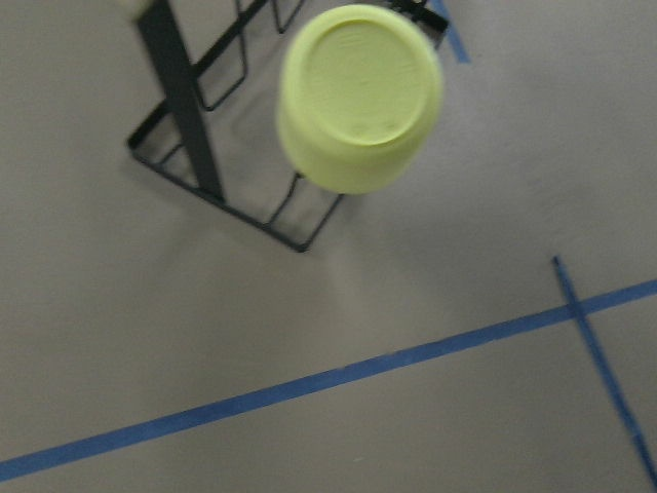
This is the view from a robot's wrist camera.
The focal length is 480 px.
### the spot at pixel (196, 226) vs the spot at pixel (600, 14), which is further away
The spot at pixel (600, 14).

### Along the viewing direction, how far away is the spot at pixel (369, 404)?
29 cm.

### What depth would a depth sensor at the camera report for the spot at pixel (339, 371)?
29 cm.

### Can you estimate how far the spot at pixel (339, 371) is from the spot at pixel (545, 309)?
15 cm.

